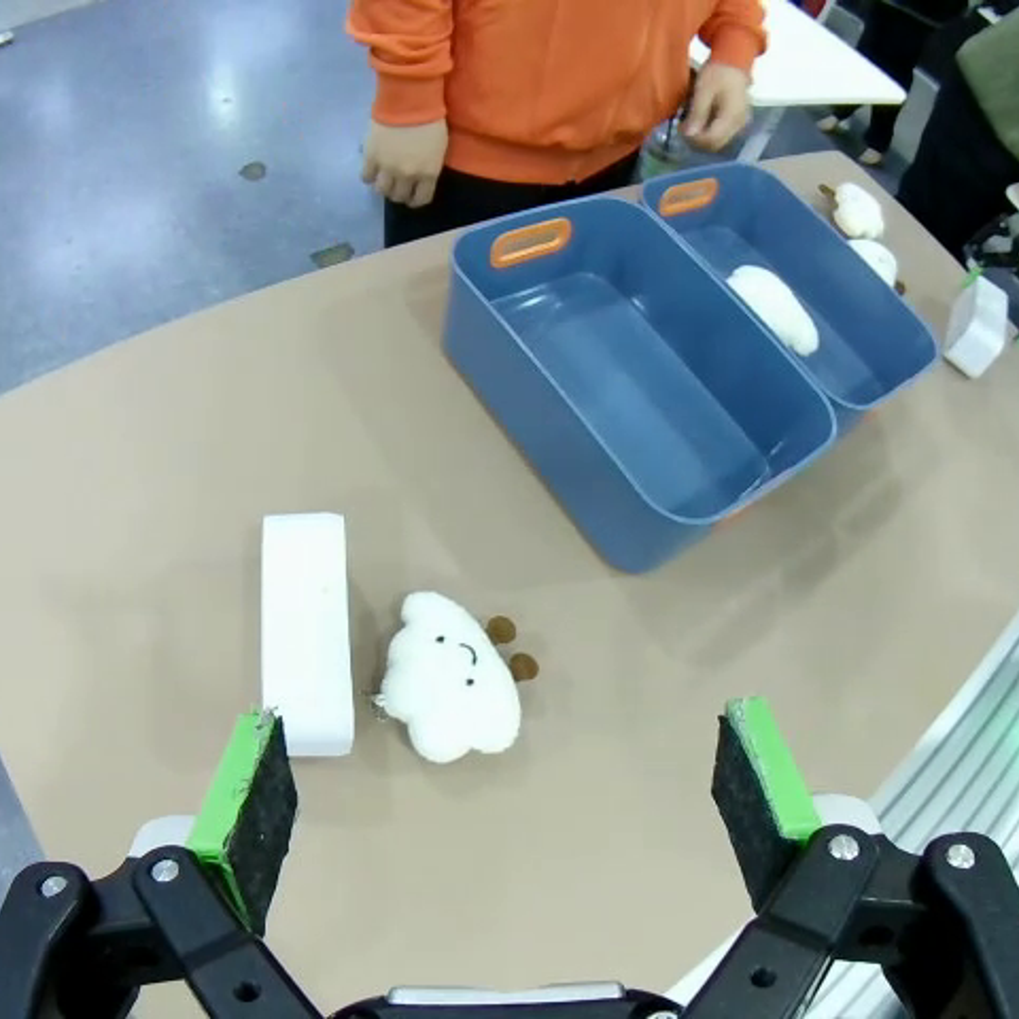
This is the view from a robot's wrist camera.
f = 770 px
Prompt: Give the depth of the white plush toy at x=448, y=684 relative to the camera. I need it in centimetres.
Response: 43.6 centimetres.

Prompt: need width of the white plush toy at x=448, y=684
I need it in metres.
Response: 0.093 metres.

